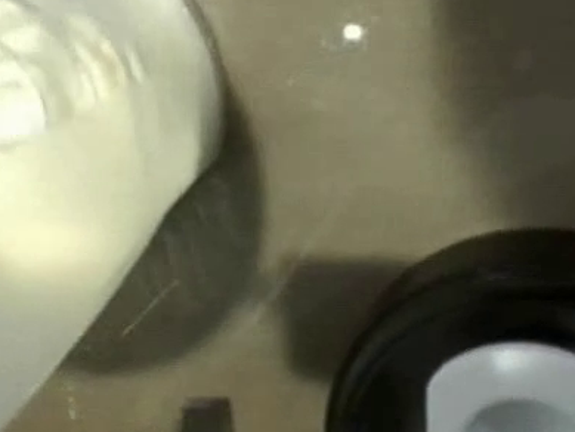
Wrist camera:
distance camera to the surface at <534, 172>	22.5 cm
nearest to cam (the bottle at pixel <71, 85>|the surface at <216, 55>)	the bottle at pixel <71, 85>
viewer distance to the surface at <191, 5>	23.2 cm
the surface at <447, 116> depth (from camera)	22.6 cm
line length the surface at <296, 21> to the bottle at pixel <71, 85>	6.1 cm
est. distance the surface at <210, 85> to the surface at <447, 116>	4.9 cm
